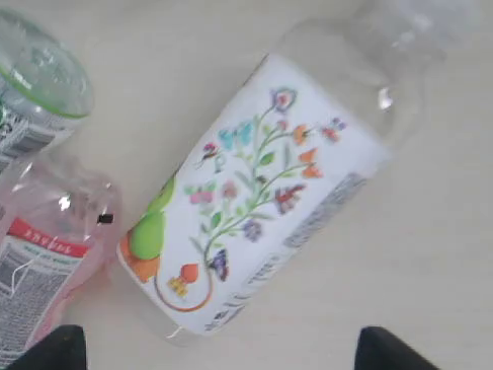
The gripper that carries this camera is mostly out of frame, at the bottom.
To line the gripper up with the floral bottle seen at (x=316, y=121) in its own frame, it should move 4cm to the right and 4cm up.
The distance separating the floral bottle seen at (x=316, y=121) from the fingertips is 10cm.
